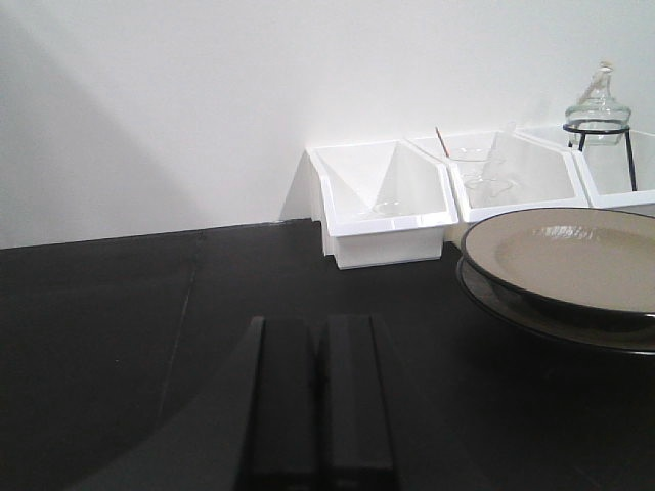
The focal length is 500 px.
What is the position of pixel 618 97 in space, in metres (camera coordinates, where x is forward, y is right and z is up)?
(0.813, 0.484, 0.201)

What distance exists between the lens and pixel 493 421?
36.8 centimetres

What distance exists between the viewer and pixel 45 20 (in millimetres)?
683

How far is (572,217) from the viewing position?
1.779ft

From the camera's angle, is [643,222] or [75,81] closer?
[643,222]

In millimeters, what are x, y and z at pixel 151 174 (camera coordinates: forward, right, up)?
(767, -247, 74)

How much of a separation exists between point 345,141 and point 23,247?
1.704 ft

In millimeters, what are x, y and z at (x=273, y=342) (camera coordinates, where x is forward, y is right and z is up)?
(102, -8, -24)

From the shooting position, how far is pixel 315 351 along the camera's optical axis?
10.1cm

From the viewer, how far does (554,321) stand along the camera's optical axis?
1.276 feet

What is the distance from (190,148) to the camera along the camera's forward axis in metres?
0.761

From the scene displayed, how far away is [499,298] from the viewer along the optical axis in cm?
43.3

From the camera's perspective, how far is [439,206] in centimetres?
61.3

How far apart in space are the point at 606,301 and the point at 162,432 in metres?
0.430

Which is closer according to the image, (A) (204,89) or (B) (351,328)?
(B) (351,328)

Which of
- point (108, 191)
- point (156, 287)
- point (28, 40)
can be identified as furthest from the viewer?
point (108, 191)

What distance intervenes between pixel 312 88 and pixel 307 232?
0.705ft

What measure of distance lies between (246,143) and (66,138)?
257mm

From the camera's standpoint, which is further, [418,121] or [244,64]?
[418,121]

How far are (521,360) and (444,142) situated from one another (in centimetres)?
43.7

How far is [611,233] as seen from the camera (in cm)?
51.6

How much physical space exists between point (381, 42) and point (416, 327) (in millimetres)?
445

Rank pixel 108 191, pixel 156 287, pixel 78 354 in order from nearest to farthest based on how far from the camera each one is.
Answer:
pixel 78 354
pixel 156 287
pixel 108 191
